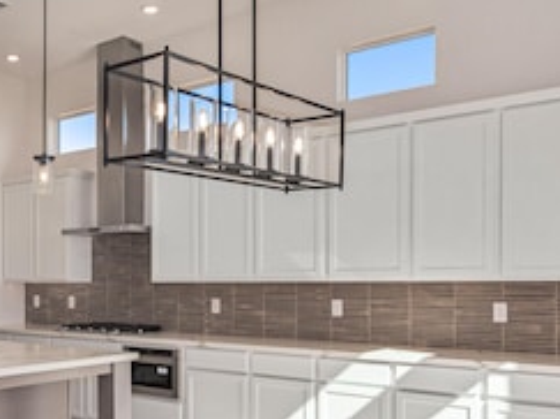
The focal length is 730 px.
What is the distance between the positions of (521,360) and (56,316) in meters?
4.43

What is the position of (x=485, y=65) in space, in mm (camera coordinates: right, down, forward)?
(1257, -895, 5150)

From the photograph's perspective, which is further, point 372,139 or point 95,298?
point 95,298

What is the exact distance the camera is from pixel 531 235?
451cm

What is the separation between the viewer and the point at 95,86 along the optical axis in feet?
22.8

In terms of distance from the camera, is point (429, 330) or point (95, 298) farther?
point (95, 298)

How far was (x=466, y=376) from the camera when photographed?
4.30 metres

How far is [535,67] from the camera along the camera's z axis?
16.3ft

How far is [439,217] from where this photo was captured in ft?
15.7

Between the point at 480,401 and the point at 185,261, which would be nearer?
the point at 480,401

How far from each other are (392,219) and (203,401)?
6.03 ft

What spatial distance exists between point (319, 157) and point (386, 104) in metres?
1.10

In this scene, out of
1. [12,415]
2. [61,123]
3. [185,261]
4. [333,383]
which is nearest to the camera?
[12,415]

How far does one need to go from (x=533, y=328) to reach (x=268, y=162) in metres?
2.32

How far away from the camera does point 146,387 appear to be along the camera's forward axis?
18.0 feet

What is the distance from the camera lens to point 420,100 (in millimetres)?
5358

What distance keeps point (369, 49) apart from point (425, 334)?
6.89ft

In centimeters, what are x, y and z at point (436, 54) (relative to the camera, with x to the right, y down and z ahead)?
(100, -102, 533)

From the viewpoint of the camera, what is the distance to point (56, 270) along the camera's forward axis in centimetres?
657

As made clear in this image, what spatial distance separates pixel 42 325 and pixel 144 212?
5.79 ft

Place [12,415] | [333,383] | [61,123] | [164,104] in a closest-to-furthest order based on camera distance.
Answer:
1. [164,104]
2. [12,415]
3. [333,383]
4. [61,123]

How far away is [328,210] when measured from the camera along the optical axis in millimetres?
5182

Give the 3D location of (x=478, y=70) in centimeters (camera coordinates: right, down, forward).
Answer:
(122, -87, 517)
